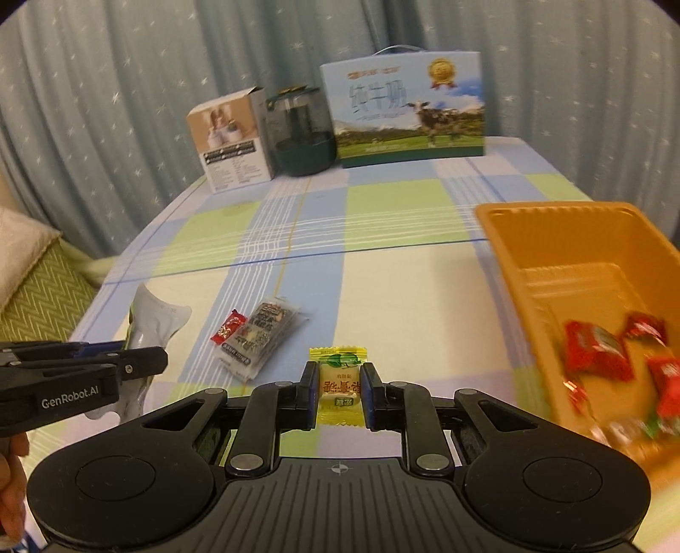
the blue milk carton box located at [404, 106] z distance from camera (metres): 0.470
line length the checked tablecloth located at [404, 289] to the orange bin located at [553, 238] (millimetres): 166
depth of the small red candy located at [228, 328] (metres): 0.285
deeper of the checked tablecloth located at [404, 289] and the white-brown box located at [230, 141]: white-brown box
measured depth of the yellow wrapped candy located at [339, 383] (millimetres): 133
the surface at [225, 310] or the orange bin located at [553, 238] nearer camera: orange bin located at [553, 238]
